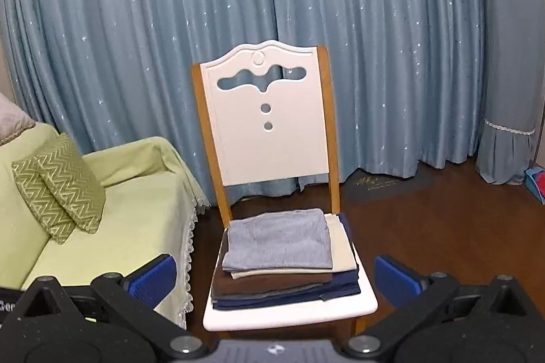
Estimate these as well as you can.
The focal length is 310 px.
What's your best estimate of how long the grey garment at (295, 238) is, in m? 0.23 m
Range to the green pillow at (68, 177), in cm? 99 cm
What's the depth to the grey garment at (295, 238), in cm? 68 cm
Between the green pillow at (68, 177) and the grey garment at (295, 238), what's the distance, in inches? 36 in
